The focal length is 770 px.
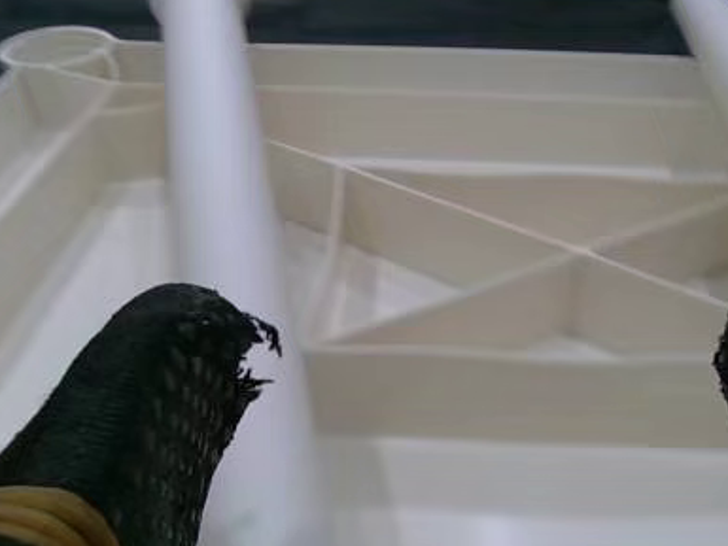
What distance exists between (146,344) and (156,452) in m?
0.013

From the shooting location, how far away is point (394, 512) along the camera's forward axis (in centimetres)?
19.5

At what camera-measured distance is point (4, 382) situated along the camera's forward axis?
22.9 centimetres

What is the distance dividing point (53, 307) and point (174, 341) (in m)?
0.194

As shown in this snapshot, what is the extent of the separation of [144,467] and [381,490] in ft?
0.455

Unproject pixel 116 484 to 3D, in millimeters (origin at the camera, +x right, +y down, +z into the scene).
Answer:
(-21, 18, 67)

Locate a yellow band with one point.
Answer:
(19,531)

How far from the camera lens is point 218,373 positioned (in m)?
0.089

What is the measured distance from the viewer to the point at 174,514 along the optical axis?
74mm

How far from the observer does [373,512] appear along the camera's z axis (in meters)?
0.195

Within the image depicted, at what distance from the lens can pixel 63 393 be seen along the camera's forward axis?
0.240ft

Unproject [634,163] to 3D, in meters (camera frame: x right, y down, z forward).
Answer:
(0.114, -0.046, 0.317)

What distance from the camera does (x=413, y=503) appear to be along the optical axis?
0.197 metres

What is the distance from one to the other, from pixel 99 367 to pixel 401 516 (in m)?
0.133

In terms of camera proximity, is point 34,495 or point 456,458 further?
point 456,458

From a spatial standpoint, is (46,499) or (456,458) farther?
(456,458)

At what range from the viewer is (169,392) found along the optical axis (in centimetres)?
7.9
